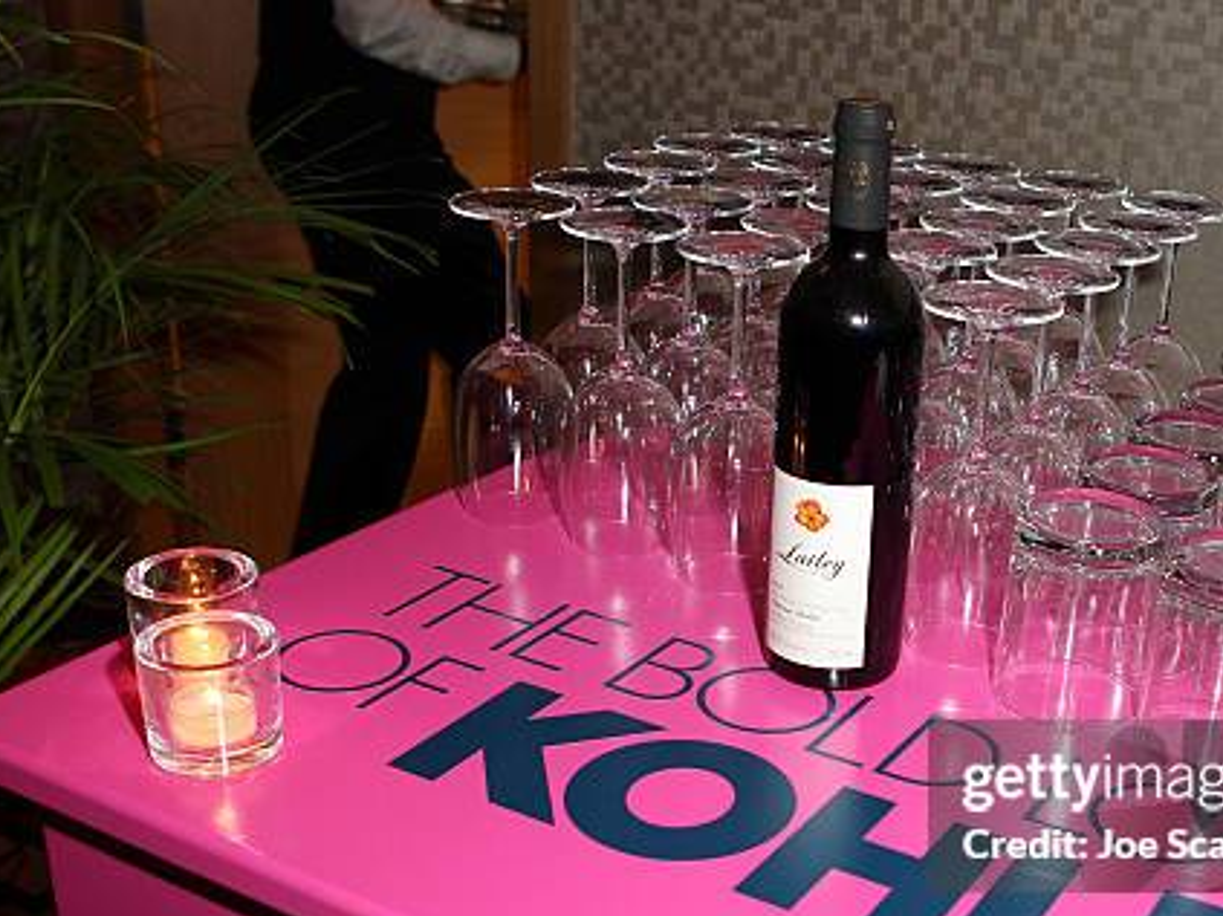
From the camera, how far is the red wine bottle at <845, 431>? 126.5 centimeters.
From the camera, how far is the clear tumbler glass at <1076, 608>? 140.0 centimeters.
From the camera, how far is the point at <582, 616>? 141.6 centimeters.
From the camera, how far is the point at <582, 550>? 149.3 centimeters.
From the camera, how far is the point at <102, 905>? 129.6 centimeters.
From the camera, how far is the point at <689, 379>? 153.7 centimeters.
